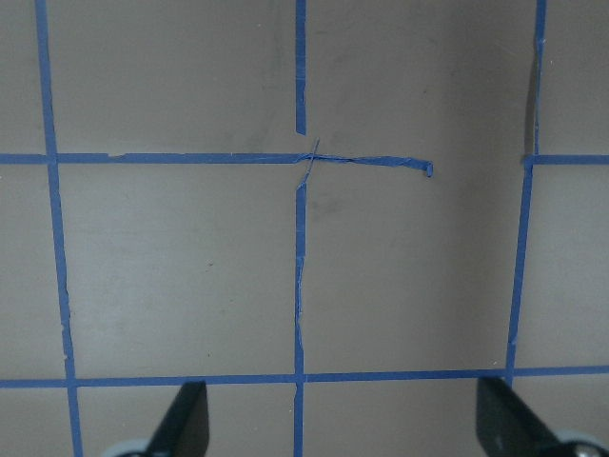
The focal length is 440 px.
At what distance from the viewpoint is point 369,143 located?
451 mm

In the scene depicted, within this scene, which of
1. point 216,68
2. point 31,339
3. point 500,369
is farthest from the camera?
point 500,369

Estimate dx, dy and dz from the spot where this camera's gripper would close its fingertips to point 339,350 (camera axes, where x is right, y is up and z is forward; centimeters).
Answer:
(2.5, -7.6, 33.0)

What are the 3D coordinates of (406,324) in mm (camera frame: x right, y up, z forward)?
(112, -104, 490)

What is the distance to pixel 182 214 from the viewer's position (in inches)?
17.84

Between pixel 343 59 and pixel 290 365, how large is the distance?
327 mm

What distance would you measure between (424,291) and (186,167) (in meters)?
0.29

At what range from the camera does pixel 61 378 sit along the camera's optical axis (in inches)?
18.82

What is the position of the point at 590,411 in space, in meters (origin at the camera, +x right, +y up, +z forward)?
(0.340, -0.217, 0.524)

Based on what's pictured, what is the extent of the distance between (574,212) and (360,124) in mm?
254

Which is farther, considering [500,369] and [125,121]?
[500,369]

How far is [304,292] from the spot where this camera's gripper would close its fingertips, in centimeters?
31.6

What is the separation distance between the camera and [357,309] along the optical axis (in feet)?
1.58

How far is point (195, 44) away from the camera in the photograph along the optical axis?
42.4 cm

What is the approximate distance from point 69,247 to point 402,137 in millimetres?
358

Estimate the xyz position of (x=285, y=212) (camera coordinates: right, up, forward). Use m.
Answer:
(-0.021, 0.018, 0.459)

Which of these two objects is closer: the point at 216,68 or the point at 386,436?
the point at 216,68

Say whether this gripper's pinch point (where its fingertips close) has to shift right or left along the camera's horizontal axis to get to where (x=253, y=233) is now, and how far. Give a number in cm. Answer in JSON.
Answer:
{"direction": "left", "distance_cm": 6.7}

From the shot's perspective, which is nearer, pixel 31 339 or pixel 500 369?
pixel 31 339

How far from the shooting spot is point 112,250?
1.495 ft

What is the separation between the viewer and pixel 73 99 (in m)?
0.43

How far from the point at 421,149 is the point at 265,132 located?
0.527 feet

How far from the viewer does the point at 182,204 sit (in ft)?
1.48

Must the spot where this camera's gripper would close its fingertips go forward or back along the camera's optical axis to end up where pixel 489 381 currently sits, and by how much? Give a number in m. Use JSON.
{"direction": "back", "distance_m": 0.022}

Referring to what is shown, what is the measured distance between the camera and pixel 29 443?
1.609 ft

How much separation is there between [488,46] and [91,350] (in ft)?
1.70

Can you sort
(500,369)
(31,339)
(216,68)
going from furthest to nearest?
(500,369), (31,339), (216,68)
